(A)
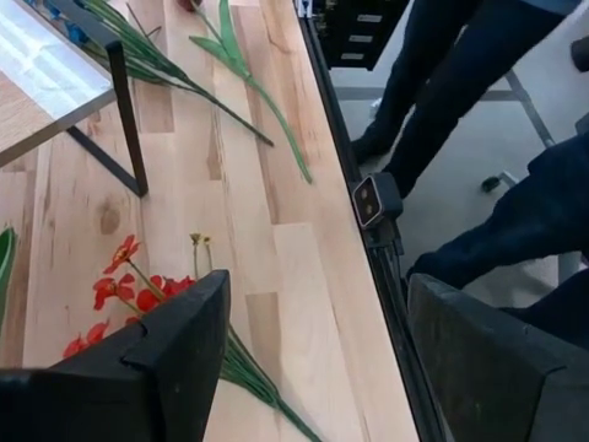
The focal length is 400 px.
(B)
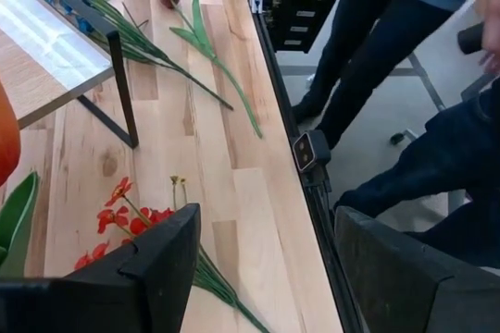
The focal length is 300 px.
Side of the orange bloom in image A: left.
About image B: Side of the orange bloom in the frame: left.
